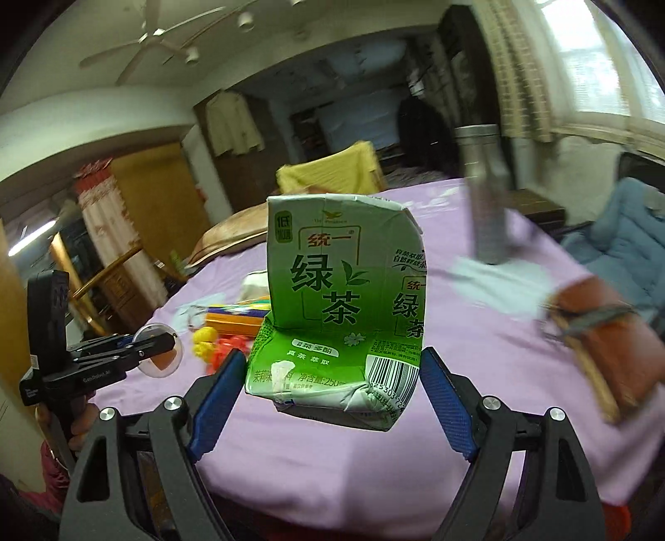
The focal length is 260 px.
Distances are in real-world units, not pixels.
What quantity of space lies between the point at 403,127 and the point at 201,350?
2.687 m

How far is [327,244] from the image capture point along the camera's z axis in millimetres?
98

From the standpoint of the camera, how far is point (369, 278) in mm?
103

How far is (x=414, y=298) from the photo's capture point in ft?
0.346

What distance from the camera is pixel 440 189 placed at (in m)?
0.748

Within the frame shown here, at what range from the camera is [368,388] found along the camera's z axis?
0.294 ft

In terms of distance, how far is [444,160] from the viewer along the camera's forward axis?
2.209 meters

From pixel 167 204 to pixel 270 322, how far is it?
2.612 meters

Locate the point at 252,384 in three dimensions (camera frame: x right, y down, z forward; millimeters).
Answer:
(-33, 40, 94)

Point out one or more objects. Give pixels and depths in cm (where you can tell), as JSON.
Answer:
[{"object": "cup", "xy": [167, 361]}, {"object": "crumpled green tea carton", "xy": [333, 291], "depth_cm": 10.6}]

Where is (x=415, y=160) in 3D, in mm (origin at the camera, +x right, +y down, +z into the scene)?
(846, -1292, 2360)

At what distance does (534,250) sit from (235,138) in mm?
2619

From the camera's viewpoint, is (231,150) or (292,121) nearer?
(231,150)

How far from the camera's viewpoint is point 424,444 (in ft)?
0.547

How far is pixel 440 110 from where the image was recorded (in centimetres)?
193.4

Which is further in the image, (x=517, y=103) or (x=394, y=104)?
(x=394, y=104)

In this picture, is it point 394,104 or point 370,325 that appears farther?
point 394,104

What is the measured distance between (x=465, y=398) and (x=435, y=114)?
2708mm
